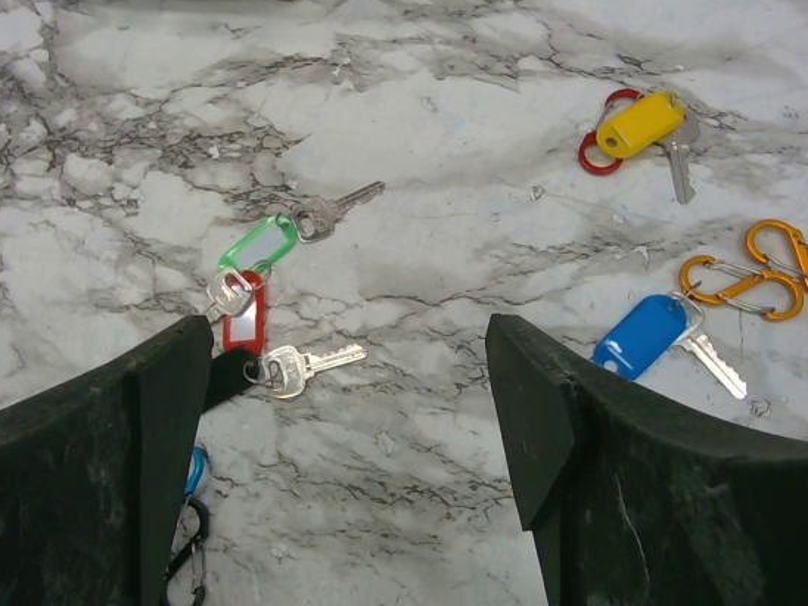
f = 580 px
Are the gripper's fingertips right or left of the green-tagged key at (272, 238) from this viewpoint?

right

Which is it in the photo: is the red-tagged key at (245, 332) to the left or to the right of the blue-tagged key at (655, 322)?

left

Which direction, right or left, gets the yellow-tagged key at (655, 115) over to the red-tagged key at (245, 332)?

left

